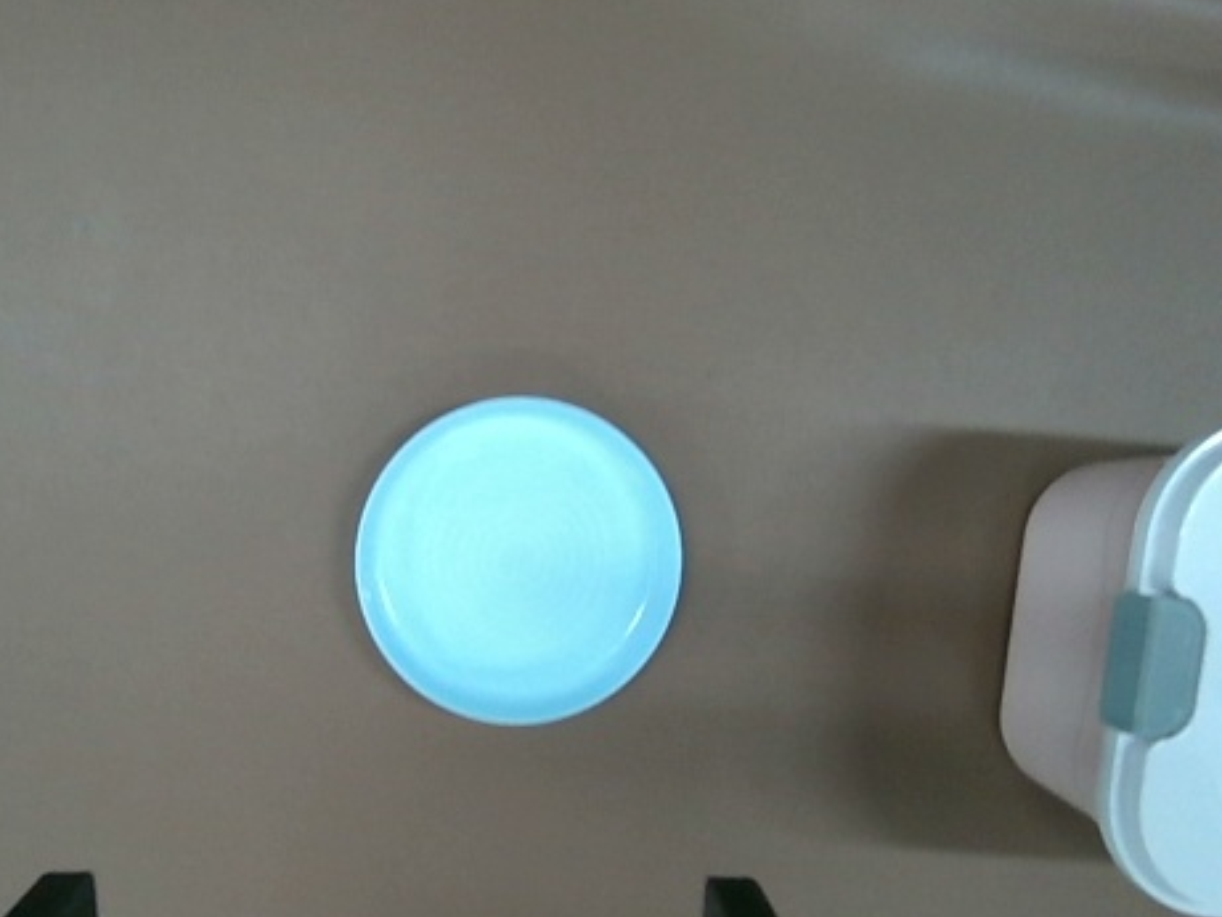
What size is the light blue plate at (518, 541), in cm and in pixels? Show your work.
True size: about 18.7 cm
Edge pixels: (518, 398), (518, 724)
Size in pixels = 724 - 398 = 326 px
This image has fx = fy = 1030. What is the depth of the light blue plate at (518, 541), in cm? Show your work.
Depth = focal length * true size / size in pixels = 1030 * 18.7 / 326 = 59.1 cm
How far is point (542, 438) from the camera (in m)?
0.592
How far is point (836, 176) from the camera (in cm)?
59.2
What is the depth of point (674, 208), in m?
0.590
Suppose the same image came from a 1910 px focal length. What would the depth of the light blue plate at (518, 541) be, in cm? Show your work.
Depth = focal length * true size / size in pixels = 1910 * 18.7 / 326 = 109.6 cm
